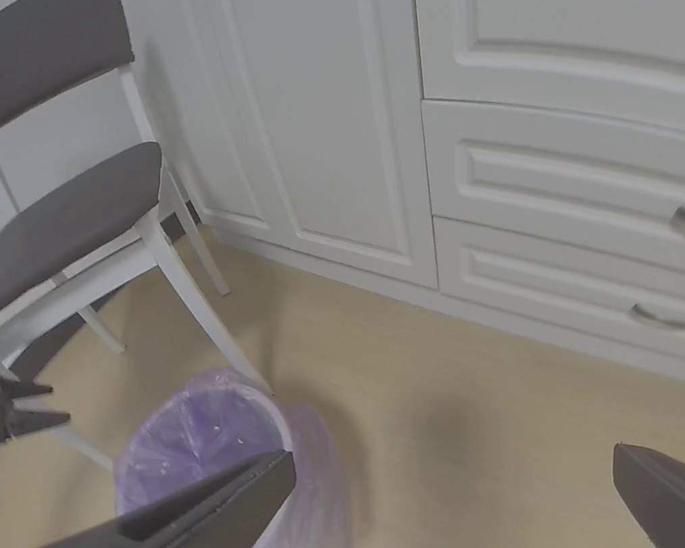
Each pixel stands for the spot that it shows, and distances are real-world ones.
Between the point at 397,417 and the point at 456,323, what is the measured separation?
0.234m

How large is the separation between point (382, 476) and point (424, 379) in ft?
0.628

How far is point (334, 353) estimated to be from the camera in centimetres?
72.3

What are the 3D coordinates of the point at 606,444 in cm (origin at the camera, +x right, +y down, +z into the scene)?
(40.6, 28.3, 41.7)

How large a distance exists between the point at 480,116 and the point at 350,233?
375 millimetres

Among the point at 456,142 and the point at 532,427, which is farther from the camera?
the point at 532,427

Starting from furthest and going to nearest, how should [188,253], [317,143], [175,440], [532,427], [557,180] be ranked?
[188,253] → [317,143] → [532,427] → [175,440] → [557,180]

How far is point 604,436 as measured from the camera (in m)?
0.428

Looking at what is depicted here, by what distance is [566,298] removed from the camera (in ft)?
1.591

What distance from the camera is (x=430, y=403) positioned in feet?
1.904

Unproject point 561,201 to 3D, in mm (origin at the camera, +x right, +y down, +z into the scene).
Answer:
(277, -98, 387)

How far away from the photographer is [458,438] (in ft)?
1.696

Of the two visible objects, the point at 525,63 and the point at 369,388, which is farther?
the point at 369,388

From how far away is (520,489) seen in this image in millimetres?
424

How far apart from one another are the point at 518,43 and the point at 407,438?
588 mm

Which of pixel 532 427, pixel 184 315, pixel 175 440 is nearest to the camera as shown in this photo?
pixel 175 440

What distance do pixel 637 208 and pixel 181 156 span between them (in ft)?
3.375

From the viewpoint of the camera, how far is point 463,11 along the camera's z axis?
0.321m

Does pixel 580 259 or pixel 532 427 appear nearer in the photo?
pixel 580 259

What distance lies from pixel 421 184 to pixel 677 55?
1.245ft

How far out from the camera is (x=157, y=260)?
1.515ft

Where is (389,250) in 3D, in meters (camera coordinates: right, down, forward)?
(0.090, -0.046, 0.676)

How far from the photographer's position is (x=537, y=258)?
0.472 m
